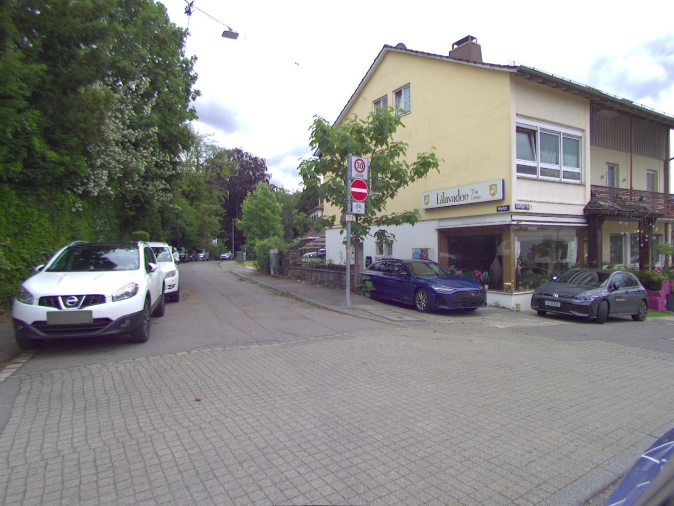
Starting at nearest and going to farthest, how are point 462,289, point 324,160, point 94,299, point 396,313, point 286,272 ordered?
point 94,299 < point 396,313 < point 462,289 < point 324,160 < point 286,272

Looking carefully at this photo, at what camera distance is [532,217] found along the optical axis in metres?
13.7

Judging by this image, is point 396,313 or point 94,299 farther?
point 396,313

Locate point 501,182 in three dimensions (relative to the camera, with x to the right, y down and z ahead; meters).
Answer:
(5.09, -2.11, 13.17)

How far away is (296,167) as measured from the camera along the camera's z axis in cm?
1483

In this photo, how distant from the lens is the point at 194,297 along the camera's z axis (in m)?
12.4

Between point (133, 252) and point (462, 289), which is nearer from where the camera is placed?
point (133, 252)

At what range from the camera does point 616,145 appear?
1921 cm

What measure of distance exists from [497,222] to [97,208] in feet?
39.9

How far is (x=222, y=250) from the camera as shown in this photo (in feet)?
236

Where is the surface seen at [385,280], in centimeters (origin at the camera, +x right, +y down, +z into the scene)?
(154, 84, 1354)

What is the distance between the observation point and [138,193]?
13.6 meters

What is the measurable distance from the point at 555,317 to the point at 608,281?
2930mm

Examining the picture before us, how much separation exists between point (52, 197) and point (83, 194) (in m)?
1.49

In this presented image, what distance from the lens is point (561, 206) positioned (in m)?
14.4

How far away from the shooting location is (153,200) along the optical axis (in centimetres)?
1406

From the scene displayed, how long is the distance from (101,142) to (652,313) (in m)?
18.4

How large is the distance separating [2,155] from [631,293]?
1553 cm

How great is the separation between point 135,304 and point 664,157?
25625mm

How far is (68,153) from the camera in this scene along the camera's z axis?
938cm

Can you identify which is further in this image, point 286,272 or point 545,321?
point 286,272

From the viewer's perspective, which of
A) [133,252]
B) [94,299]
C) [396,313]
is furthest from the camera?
[396,313]

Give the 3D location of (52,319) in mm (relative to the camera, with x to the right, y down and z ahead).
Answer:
(-3868, 871, 5528)
